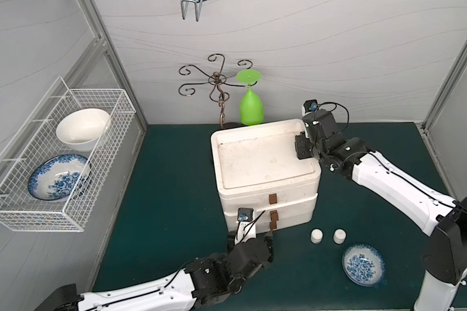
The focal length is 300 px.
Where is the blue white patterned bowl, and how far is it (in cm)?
(364, 266), 86.1 cm
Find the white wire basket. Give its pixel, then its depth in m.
(53, 175), 0.654 m
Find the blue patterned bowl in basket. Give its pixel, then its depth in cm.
(53, 179), 65.5 cm
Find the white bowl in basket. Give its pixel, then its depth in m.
(80, 131), 0.742 m
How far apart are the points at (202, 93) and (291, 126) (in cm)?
27.6
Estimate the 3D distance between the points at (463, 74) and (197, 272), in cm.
108.2
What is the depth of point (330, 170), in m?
0.631
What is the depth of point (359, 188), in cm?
60.1
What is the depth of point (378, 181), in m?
0.555
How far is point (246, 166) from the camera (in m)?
0.809
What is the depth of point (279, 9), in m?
0.920
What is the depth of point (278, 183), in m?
0.763
